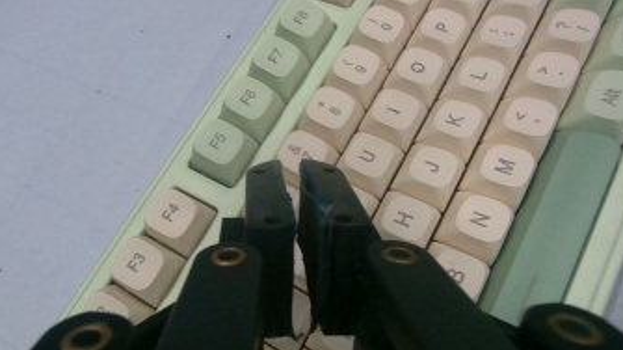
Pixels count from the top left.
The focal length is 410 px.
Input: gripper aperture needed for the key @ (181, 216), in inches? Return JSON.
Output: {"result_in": 0.7}
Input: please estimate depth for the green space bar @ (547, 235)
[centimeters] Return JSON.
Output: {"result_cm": 11.2}
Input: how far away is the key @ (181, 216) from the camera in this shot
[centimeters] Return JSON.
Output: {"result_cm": 12.8}
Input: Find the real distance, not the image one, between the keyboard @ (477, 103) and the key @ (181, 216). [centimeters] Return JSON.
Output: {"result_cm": 10.2}
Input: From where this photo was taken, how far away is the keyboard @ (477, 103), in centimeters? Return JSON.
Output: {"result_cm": 13.0}
